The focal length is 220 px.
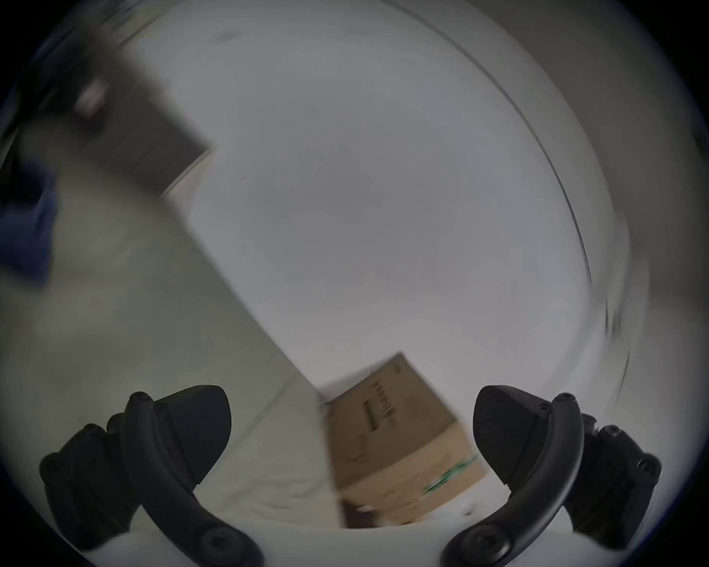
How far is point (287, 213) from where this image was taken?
99.2cm

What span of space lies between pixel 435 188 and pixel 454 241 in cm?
31.6

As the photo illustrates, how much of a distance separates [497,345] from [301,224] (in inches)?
56.54

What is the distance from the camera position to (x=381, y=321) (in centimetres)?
113.0

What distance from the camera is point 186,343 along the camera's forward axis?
431 millimetres

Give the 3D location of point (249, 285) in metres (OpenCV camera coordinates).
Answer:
(-0.516, 0.008, 0.996)

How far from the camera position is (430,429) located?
597 mm

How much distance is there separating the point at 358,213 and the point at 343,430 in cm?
100.2

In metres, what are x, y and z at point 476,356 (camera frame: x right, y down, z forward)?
(0.803, 0.478, 1.244)

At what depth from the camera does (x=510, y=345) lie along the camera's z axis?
1.274 metres

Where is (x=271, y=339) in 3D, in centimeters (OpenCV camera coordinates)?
(-40.6, 27.4, 99.8)

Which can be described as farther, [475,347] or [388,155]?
[475,347]

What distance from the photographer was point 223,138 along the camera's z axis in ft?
2.856

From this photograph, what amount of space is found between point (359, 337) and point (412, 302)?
1.092ft

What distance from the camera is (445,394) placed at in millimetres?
1242

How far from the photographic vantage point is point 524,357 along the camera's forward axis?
4.328 ft

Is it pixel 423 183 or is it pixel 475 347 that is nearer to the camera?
pixel 423 183

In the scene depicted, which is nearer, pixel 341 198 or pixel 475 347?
pixel 341 198

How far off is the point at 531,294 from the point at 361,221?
1330 millimetres

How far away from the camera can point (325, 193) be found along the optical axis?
39.79 inches

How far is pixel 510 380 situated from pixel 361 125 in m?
2.034
